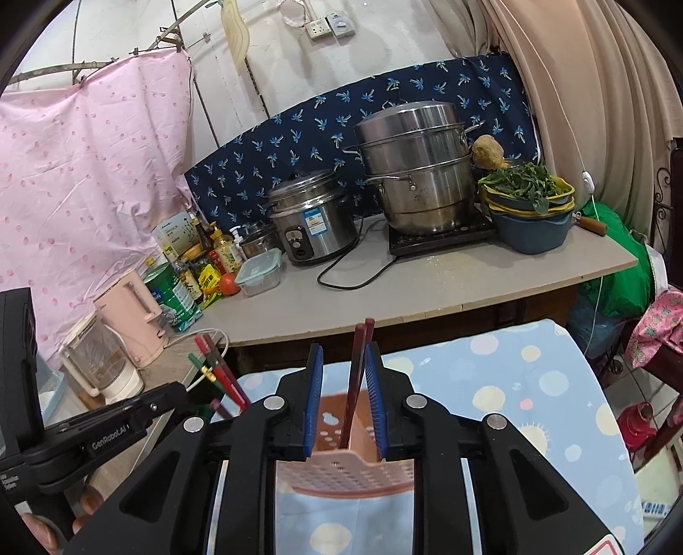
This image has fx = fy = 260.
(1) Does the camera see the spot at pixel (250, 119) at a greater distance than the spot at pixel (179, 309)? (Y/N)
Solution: Y
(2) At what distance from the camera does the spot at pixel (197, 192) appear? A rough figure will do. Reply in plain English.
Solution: It's about 1.04 m away.
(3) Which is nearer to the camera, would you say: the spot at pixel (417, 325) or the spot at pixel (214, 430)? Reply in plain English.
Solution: That would be the spot at pixel (214, 430).
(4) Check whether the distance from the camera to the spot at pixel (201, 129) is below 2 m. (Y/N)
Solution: Y
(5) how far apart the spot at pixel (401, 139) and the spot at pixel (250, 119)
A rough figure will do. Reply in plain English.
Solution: My estimate is 0.79 m.
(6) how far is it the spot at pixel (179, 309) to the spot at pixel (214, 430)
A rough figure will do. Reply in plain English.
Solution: The distance is about 0.80 m.
